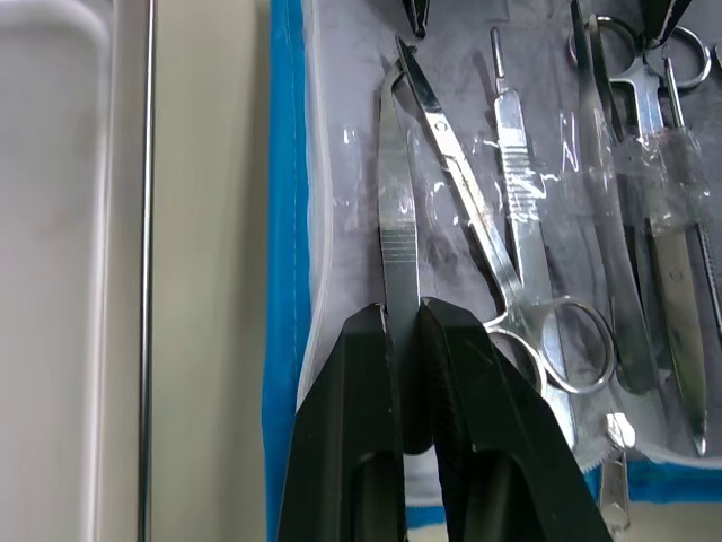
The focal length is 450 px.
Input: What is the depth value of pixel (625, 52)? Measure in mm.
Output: Around 136 mm.
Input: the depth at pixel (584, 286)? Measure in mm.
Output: Roughly 116 mm.
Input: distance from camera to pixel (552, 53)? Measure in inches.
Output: Looks like 5.3 in.
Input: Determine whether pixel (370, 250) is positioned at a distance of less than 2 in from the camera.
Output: No
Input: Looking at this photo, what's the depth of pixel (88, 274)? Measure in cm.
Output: I'd estimate 13.5 cm.
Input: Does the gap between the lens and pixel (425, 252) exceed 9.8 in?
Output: No
